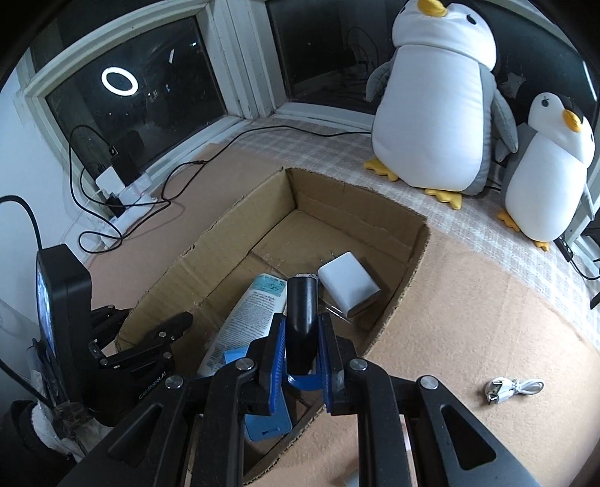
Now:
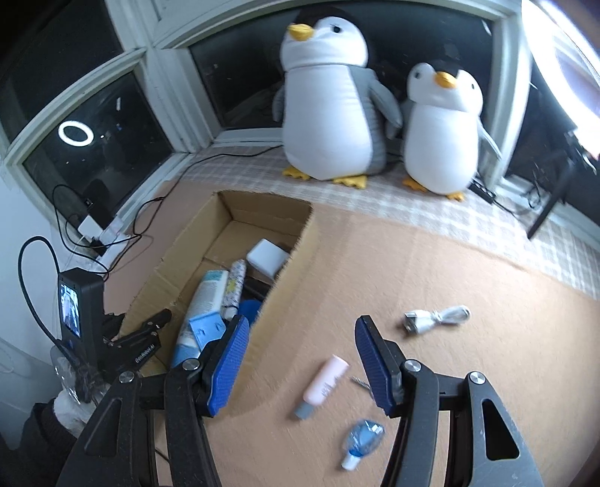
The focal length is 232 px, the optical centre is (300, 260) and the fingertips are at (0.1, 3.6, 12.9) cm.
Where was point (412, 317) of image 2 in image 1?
[497, 384]
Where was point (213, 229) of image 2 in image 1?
[271, 215]
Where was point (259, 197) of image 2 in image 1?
[345, 189]
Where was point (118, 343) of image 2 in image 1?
[115, 362]
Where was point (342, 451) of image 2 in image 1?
out of view
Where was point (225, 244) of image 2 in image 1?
[284, 240]
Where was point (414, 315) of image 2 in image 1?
[499, 383]
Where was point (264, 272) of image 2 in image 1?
[336, 298]
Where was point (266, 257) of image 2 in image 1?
[345, 277]
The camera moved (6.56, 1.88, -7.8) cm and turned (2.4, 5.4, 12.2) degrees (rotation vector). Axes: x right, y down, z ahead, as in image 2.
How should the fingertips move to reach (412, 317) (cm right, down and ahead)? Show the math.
Same point in image 1: (497, 384)
Lens distortion: too large to triangulate
Depth ≈ 21.5 cm
Right of the camera ≈ 11.5 cm
Down from the camera ≈ 5.8 cm
From the fingertips = (right, down, depth) - fingertips = (11.5, 5.8, 21.5) - (0.1, 3.6, 12.9) = (11.4, 2.2, 8.6) cm
Between the fingers? no
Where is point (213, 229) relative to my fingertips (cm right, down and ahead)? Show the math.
Same point in image 1: (271, 215)
Lens distortion: too large to triangulate
Depth ≈ 33.1 cm
Right of the camera ≈ -13.2 cm
Down from the camera ≈ -4.8 cm
From the fingertips = (right, down, depth) - fingertips = (-13.2, -4.8, 33.1) - (0.1, 3.6, 12.9) = (-13.3, -8.4, 20.2) cm
Between the fingers? no
